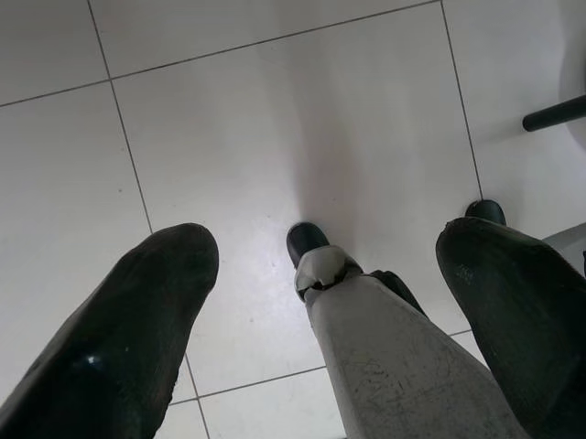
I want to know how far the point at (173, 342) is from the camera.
roughly 8 cm

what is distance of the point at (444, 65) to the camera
roughly 63 cm

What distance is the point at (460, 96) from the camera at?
roughly 64 cm

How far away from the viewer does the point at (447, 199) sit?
roughly 64 cm

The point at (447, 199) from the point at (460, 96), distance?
roughly 18 cm

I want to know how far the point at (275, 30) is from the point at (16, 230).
roughly 54 cm

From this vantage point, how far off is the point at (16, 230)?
roughly 61 cm

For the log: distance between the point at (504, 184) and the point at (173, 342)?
roughly 69 cm

